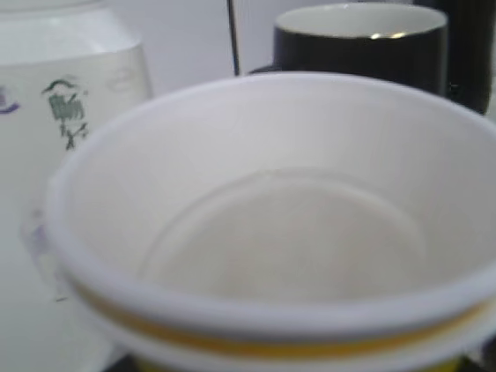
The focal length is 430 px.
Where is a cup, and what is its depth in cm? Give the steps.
Location: (396, 43)
Endpoints: (274, 32), (447, 52)
Size in pixels = √((447 − 274)² + (52 − 32)²) = 174 px
Physical size ≈ 7.7 cm
Distance from the camera = focal length × physical size / size in pixels = 430 × 7.7 / 174 = 19.0 cm
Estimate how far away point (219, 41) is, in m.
0.33
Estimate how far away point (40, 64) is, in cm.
13.2
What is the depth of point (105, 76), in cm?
14.0
